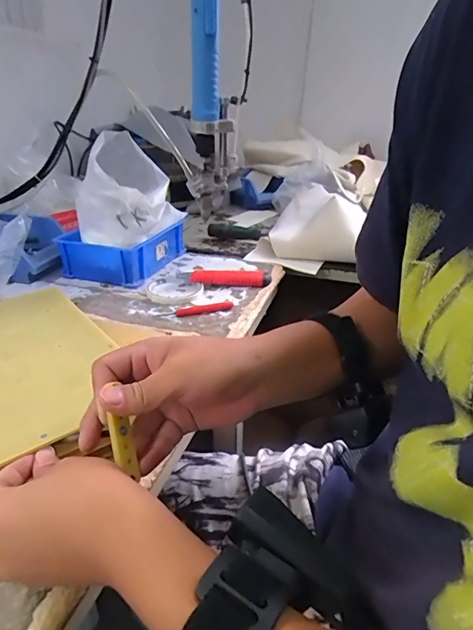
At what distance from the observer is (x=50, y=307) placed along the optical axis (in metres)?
0.520

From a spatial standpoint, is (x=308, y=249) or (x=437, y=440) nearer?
(x=437, y=440)

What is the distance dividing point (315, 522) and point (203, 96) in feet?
1.720

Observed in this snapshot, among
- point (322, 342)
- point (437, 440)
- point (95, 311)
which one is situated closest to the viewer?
point (437, 440)

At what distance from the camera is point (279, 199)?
1075 mm

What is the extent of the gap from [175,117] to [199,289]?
2.020ft

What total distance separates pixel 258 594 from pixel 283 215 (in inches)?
32.45

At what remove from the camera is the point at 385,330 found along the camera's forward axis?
0.363 metres

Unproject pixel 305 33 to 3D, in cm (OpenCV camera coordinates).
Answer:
(20.4, -82.8, 124.3)

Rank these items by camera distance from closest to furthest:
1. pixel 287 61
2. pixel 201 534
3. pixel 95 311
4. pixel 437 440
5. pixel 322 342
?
pixel 437 440 → pixel 322 342 → pixel 201 534 → pixel 95 311 → pixel 287 61

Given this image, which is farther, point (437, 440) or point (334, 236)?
point (334, 236)

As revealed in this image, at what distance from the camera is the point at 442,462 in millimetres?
205

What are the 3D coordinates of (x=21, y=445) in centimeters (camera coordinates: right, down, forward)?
(-15.5, 9.4, 30.6)

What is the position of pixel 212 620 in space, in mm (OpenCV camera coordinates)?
(-10, 126, 174)

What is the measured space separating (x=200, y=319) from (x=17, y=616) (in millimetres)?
367

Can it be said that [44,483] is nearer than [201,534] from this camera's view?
Yes

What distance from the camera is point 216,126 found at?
0.581 metres

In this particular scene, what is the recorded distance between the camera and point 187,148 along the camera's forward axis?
1.125 meters

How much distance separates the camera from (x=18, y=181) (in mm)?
810

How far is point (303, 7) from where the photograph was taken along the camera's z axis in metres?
1.199

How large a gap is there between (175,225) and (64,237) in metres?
0.184

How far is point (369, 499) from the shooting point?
31.8cm

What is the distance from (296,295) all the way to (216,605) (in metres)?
0.925
